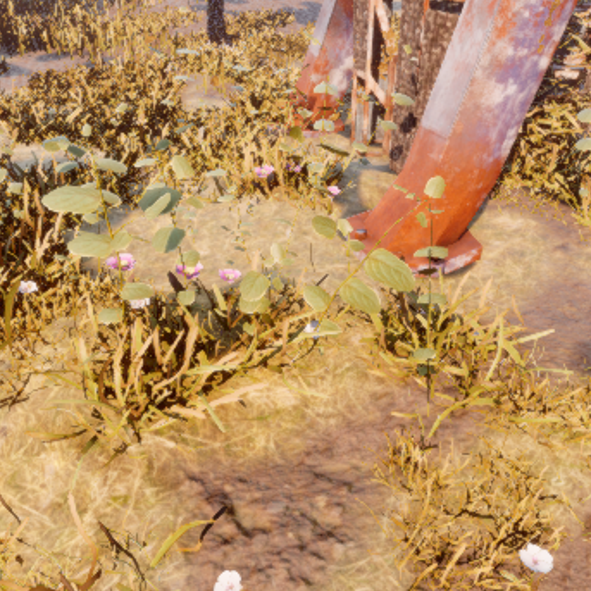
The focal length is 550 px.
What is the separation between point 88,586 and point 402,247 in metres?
7.28

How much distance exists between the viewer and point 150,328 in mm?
6505

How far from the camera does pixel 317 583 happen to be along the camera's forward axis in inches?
181

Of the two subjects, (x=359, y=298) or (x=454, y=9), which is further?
(x=454, y=9)

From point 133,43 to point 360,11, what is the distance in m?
14.6

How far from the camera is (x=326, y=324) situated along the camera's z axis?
713cm

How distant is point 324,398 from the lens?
7.20 m

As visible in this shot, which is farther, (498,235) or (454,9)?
(454,9)

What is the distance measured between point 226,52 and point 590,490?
2020 centimetres

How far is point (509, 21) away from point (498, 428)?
20.5 ft

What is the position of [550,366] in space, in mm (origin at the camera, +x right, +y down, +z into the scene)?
(3236, 911, 6907)

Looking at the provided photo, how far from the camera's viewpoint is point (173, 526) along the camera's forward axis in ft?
17.1

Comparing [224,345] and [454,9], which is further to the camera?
[454,9]

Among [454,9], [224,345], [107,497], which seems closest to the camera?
[107,497]

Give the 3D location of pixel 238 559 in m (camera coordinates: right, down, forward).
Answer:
(-0.51, 2.38, 4.84)

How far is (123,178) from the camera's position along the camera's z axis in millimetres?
12734

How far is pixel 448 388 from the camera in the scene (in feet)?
22.4

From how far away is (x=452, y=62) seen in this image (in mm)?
9539

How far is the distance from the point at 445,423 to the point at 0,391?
5.23 m

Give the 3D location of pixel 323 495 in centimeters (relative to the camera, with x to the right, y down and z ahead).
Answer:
(29, 212, 571)

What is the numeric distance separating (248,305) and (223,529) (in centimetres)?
246

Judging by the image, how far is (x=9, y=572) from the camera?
16.4ft

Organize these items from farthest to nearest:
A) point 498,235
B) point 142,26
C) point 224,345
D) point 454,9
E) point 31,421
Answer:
1. point 142,26
2. point 454,9
3. point 498,235
4. point 224,345
5. point 31,421
